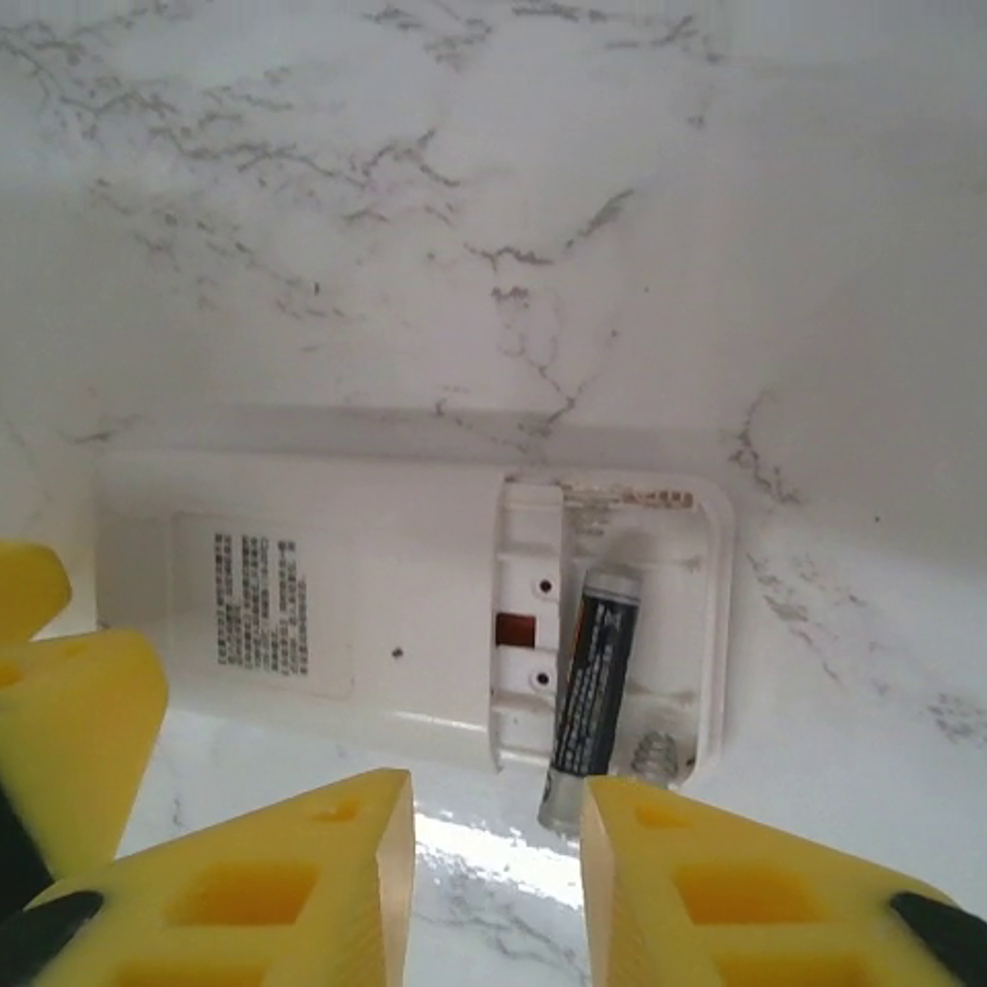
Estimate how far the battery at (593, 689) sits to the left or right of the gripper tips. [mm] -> Right: 15 millimetres
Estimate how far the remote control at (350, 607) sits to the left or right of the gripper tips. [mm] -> Left: 26 millimetres
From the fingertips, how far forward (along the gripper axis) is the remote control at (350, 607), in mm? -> 53 millimetres
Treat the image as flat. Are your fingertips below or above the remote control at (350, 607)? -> Below
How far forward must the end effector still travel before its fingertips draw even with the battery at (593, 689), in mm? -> 38 millimetres
